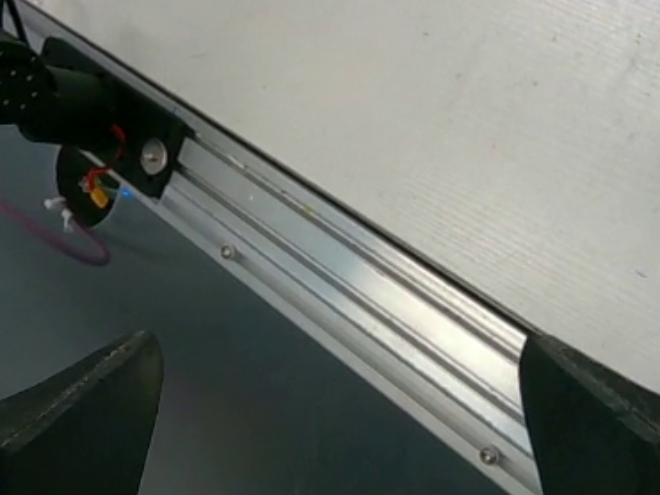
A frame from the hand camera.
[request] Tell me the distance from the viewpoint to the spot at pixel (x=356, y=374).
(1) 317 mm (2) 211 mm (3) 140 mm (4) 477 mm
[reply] 4
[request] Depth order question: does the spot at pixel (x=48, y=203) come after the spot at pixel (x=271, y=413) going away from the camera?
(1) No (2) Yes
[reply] 2
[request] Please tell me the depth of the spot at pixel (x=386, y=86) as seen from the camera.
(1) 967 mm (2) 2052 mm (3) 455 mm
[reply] 3
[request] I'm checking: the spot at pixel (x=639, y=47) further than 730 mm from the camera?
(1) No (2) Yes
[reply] 1
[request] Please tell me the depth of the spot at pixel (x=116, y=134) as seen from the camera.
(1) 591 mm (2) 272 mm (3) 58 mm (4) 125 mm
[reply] 1
